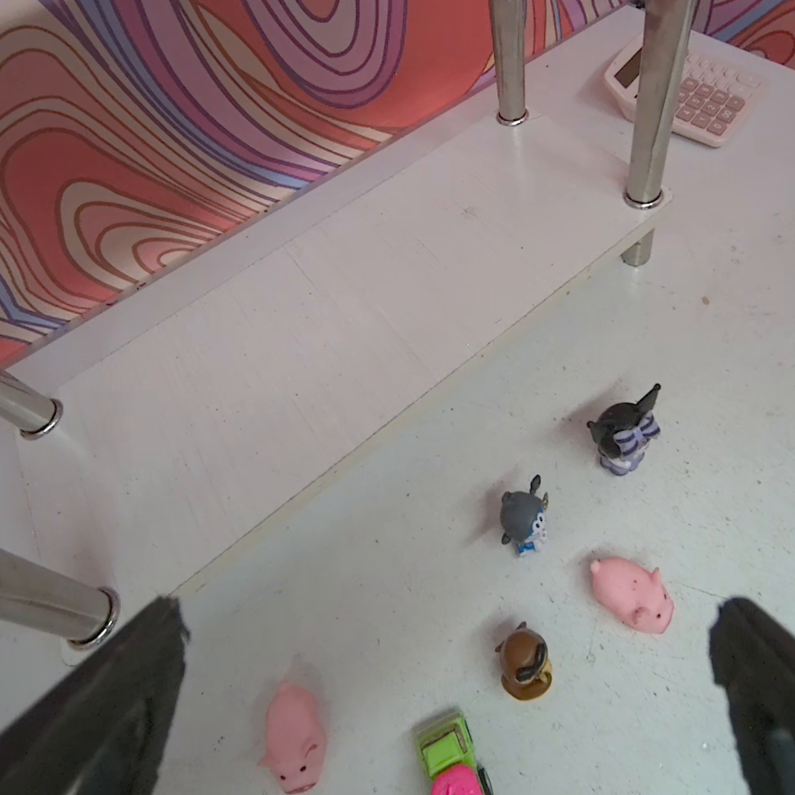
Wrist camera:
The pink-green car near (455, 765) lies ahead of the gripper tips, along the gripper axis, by 9.1 centimetres.
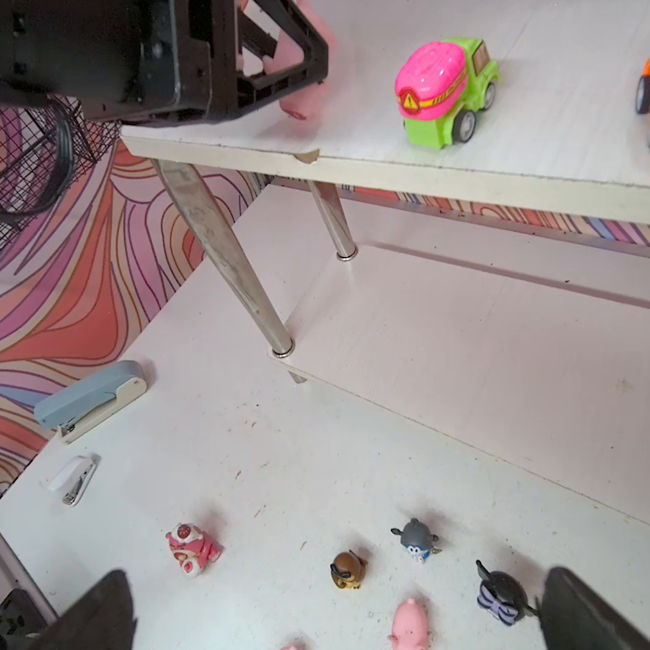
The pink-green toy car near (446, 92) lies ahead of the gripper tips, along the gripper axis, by 14.7 centimetres.
